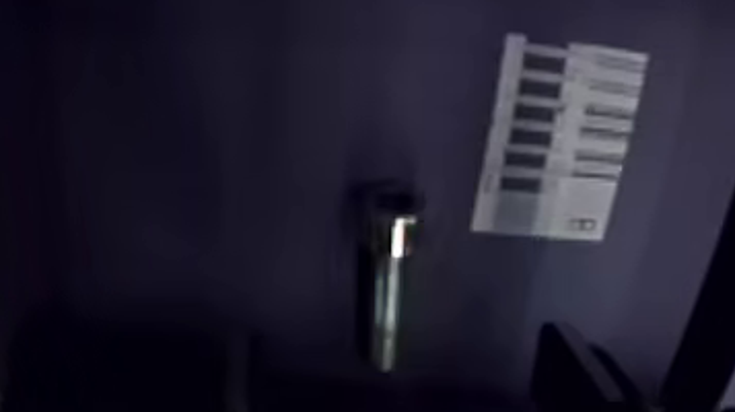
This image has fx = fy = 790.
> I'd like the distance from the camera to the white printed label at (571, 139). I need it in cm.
About 18.5 cm.
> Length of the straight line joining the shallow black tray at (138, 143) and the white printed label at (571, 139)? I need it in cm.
About 10.2 cm.
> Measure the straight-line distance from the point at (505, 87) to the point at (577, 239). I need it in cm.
About 4.6 cm.
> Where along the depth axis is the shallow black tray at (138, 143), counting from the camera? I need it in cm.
About 17.7 cm.
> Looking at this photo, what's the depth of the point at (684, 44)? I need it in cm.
About 17.6 cm.
